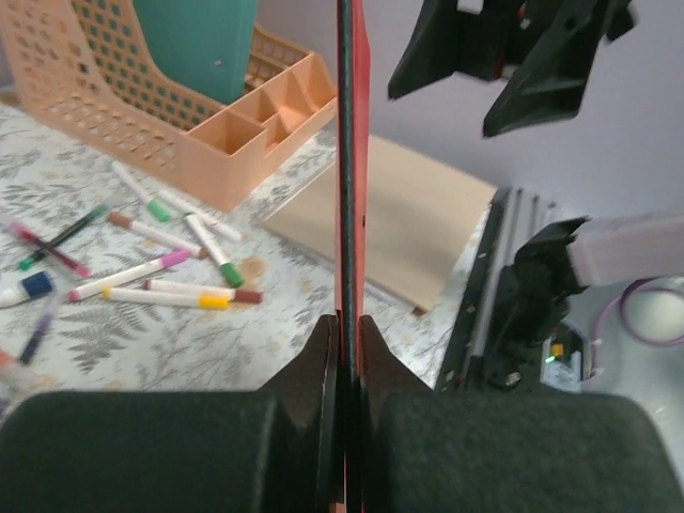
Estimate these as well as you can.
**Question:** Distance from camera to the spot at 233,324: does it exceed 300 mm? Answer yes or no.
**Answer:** yes

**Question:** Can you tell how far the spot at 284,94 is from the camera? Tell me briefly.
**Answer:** Looks like 726 mm.

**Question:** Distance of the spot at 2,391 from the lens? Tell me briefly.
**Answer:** It's about 388 mm away.

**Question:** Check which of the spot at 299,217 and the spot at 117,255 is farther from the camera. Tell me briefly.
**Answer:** Looks like the spot at 299,217.

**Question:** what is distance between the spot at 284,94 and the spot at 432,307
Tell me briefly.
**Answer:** Best guess: 415 mm.

